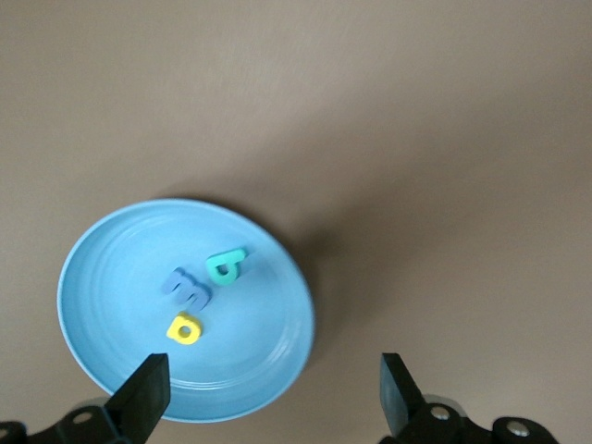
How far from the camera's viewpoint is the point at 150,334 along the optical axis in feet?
0.979

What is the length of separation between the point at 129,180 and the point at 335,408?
26.6cm

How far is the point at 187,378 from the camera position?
0.310 meters

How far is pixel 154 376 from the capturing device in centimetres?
13.5

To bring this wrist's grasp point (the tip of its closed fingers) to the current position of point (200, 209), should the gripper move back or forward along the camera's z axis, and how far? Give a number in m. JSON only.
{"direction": "forward", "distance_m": 0.092}

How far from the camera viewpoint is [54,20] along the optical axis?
0.238 metres

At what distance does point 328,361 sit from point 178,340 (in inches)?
5.12

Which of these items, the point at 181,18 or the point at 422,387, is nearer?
the point at 181,18

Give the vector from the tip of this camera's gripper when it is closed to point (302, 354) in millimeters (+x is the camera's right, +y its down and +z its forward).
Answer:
(13, 40, 120)

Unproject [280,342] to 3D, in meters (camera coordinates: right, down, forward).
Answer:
(-0.015, 0.096, 0.294)

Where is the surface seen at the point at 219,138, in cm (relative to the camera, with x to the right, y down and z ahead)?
(-5.7, -6.4, 26.0)

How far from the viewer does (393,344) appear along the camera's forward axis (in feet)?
1.014

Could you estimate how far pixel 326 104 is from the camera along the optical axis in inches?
9.96

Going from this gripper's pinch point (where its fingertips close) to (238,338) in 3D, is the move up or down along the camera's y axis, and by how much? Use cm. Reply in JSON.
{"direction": "down", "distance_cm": 3.1}

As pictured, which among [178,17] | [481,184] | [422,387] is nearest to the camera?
[178,17]

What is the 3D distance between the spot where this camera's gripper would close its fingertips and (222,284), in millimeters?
129

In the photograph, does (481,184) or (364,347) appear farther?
(364,347)

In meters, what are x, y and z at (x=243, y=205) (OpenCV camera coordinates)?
(-0.042, -0.015, 0.274)

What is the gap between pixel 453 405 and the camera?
326 millimetres

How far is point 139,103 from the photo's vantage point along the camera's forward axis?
0.253 metres

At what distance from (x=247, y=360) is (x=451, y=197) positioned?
212 millimetres

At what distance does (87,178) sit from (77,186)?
0.010 meters

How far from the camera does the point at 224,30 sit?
239 millimetres

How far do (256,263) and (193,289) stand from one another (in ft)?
0.180

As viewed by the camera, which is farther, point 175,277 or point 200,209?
point 175,277

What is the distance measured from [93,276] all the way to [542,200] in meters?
0.353

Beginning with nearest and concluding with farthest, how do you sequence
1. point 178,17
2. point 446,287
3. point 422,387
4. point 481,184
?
point 178,17 → point 481,184 → point 446,287 → point 422,387
